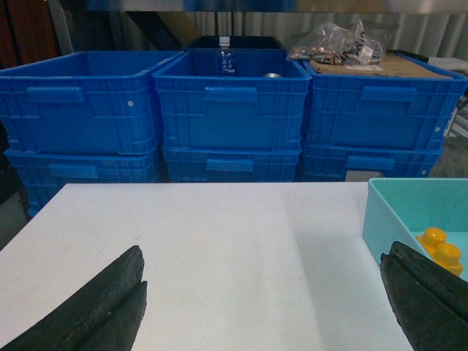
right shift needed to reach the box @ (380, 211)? yes
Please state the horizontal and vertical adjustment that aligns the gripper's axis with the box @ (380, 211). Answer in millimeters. Go 182 mm to the right and 167 mm down.
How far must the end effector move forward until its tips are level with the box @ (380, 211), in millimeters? Looks like 248 mm.
